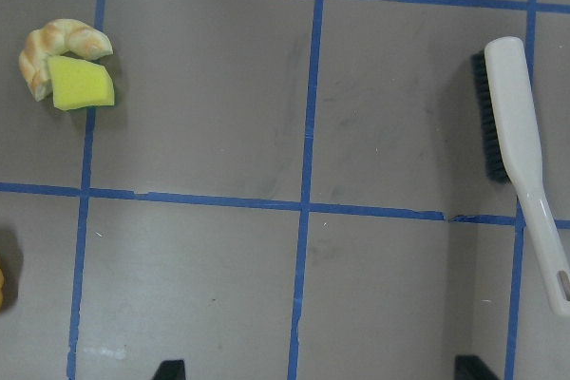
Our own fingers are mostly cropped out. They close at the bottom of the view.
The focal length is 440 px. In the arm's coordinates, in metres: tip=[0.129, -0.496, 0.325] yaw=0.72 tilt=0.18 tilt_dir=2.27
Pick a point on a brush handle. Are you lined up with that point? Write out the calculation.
Brush handle: at (559, 279)
Where the gripper would land: (298, 283)
Error right in the picture: about 0.248 m
Error up in the picture: about 0.005 m
Picture right, in the arm's axes = (cos(yaw), sin(yaw)) = (cos(0.72), sin(0.72)) = (0.752, 0.659)
Picture up, in the arm's axes = (-sin(yaw), cos(yaw)) = (-0.659, 0.752)
Move = error right * picture right + error up * picture up = 0.248 * (0.752, 0.659) + 0.005 * (-0.659, 0.752) = (0.183, 0.167) m
New position = tip + move = (0.129, -0.496) + (0.183, 0.167) = (0.312, -0.329) m
Distance to move = sqrt(0.183^2 + 0.167^2) = 0.248 m
Lined up (within 0.02 m)? 0.248 >= 0.02, so no
